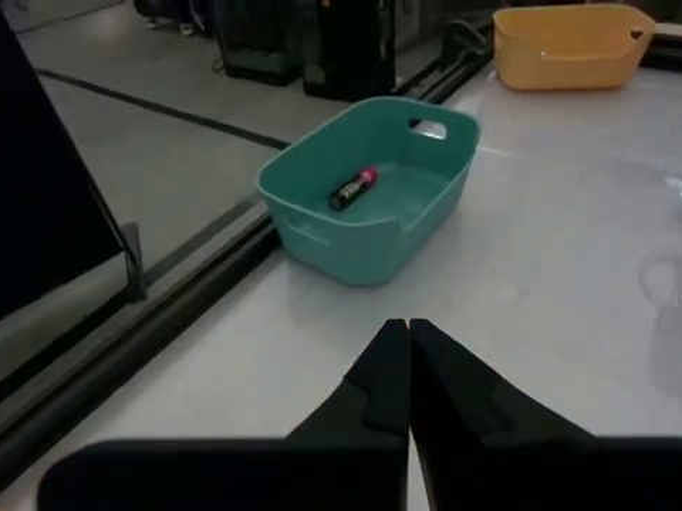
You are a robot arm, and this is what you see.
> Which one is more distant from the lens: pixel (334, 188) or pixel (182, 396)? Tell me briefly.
The more distant is pixel (334, 188).
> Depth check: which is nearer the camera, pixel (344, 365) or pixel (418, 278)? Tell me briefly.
Pixel (344, 365), I think.
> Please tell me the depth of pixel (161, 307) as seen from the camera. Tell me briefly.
Close to 27.9cm.
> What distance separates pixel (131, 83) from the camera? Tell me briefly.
About 292.2cm.
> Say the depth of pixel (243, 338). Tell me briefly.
That's 27.5cm.
